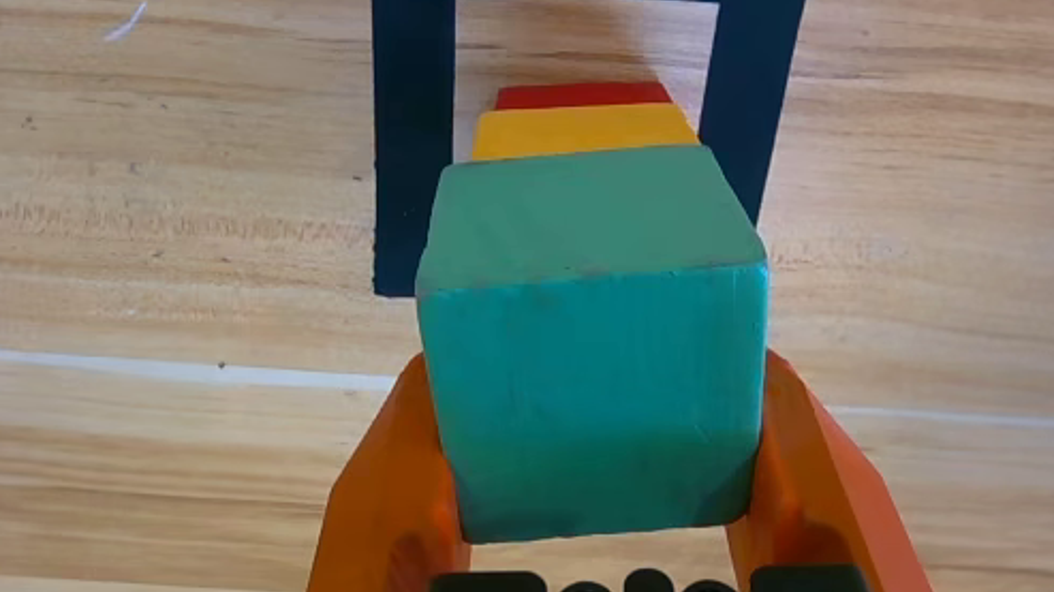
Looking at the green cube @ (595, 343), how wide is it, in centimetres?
4.0 centimetres
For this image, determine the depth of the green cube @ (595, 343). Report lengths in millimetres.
100 millimetres
